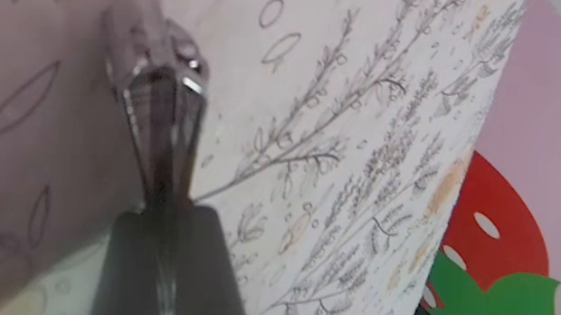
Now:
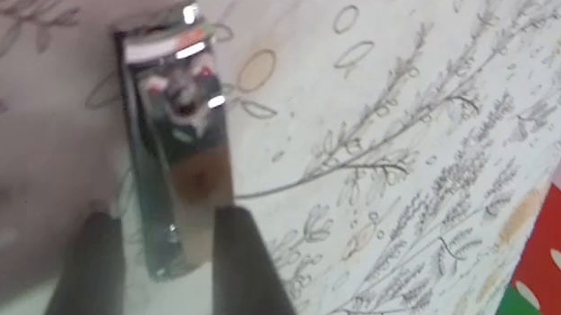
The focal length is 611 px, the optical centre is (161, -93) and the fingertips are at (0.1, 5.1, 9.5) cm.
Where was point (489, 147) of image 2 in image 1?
[416, 124]
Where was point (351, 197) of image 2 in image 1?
[284, 192]
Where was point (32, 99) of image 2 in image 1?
out of view
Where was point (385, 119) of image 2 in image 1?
[316, 109]
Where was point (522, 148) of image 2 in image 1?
[447, 122]
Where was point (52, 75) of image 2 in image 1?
out of view
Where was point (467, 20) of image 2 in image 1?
[391, 3]
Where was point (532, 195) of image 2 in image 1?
[457, 165]
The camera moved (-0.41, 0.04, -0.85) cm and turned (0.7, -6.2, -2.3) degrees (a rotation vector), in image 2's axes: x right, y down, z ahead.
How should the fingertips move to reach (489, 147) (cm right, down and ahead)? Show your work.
Match in image 1: (416, 124)
Lens distortion: small
Without the rotation = (416, 124) rotated by (-0.7, 6.2, 2.3) degrees = (489, 156)
Parallax in y = 156 - 147 = 9 px, too small to triangulate
Estimated depth ≈ 20.2 cm
Right of the camera ≈ 10.9 cm
Down from the camera ≈ 7.4 cm
From the fingertips = (right, down, depth) - fingertips = (10.9, 7.4, 20.2) - (0.1, 5.1, 9.5) = (10.8, 2.3, 10.7) cm
Would the fingertips close on that exact spot? no
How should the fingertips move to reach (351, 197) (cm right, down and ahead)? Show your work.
Match in image 1: (284, 192)
Lens distortion: small
Without the rotation = (284, 192) rotated by (-0.7, 6.2, 2.3) degrees = (343, 215)
Parallax in y = 215 - 197 = 18 px
Pixels from centre = 215 - (-93) = 308 px
Depth = (focal length · move down - pixels from centre · move ahead) / parallax = (611 · 0.04 - 308 · (-0.85)) / 18 = (24.44 - (-261.8)) / 18 = 286.24 / 18 = 15.9 cm
Right of the camera ≈ 5.0 cm
Down from the camera ≈ 7.1 cm
From the fingertips = (right, down, depth) - fingertips = (5.0, 7.1, 15.9) - (0.1, 5.1, 9.5) = (4.9, 2.0, 6.4) cm
Would the fingertips close on that exact spot? no
